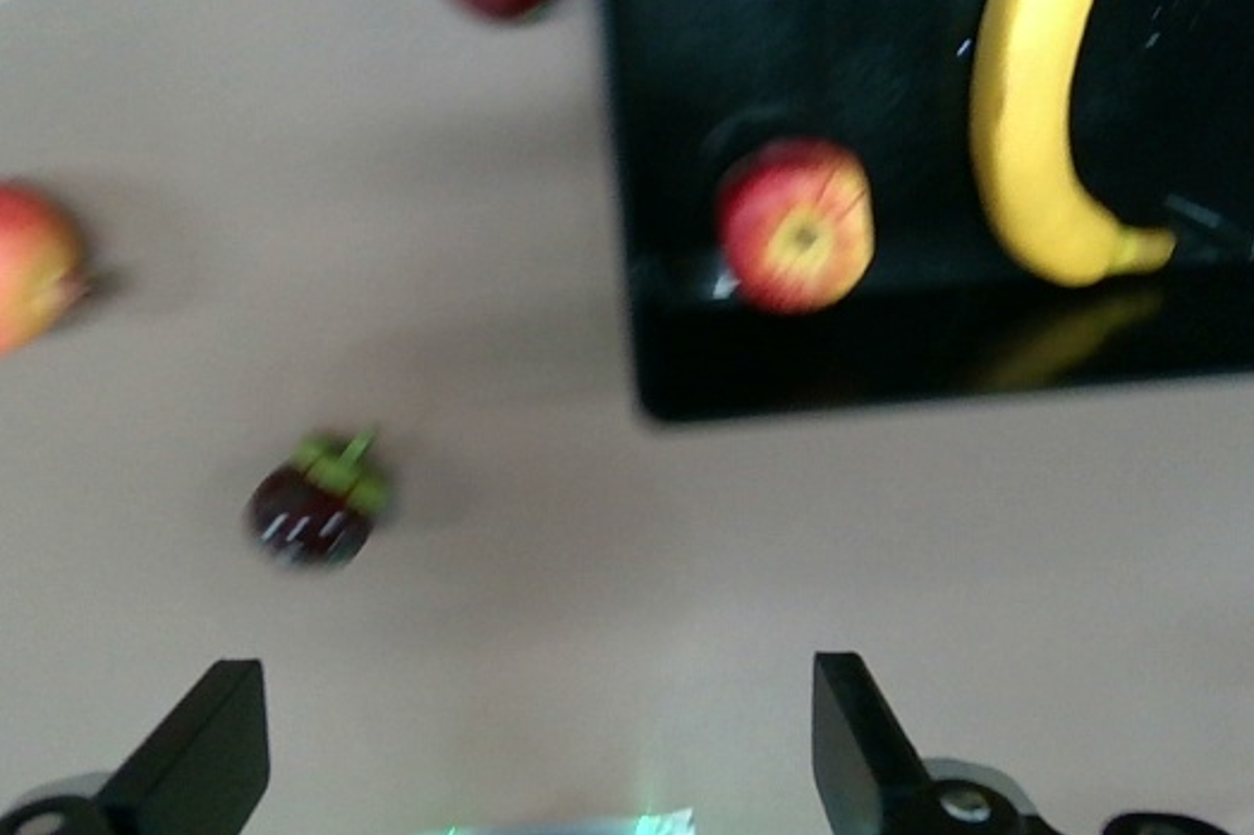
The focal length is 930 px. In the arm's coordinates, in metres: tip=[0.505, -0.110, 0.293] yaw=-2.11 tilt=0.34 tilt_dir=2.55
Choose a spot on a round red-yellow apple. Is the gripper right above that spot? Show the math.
Round red-yellow apple: pixel (795, 202)
Where the gripper would land: (591, 194)
Offset right in the picture ≈ 0.084 m
Offset up in the picture ≈ 0.014 m
Picture right, in the arm's axes = (cos(yaw), sin(yaw)) = (cos(-2.11), sin(-2.11)) = (-0.513, -0.858)
Picture up, in the arm's axes = (-sin(yaw), cos(yaw)) = (0.858, -0.513)
Move = offset right · picture right + offset up · picture up = 0.084 · (-0.513, -0.858) + 0.014 · (0.858, -0.513) = (-0.031, -0.079) m
New position = tip + move = (0.505, -0.110) + (-0.031, -0.079) = (0.474, -0.189) m
Length of the move = √((-0.031)² + (-0.079)²) = 0.085 m
Lined up (within 0.02 m)? 0.085 ≥ 0.02, so no
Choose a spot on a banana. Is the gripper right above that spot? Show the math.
Banana: pixel (1056, 230)
Where the gripper would land: (591, 194)
Offset right in the picture ≈ 0.208 m
Offset up in the picture ≈ -0.011 m
Picture right, in the arm's axes = (cos(yaw), sin(yaw)) = (cos(-2.11), sin(-2.11)) = (-0.513, -0.858)
Picture up, in the arm's axes = (-sin(yaw), cos(yaw)) = (0.858, -0.513)
Move = offset right · picture right + offset up · picture up = 0.208 · (-0.513, -0.858) + (-0.011) · (0.858, -0.513) = (-0.116, -0.173) m
New position = tip + move = (0.505, -0.110) + (-0.116, -0.173) = (0.389, -0.283) m
Length of the move = √((-0.116)² + (-0.173)²) = 0.208 m
Lined up (within 0.02 m)? 0.208 ≥ 0.02, so no
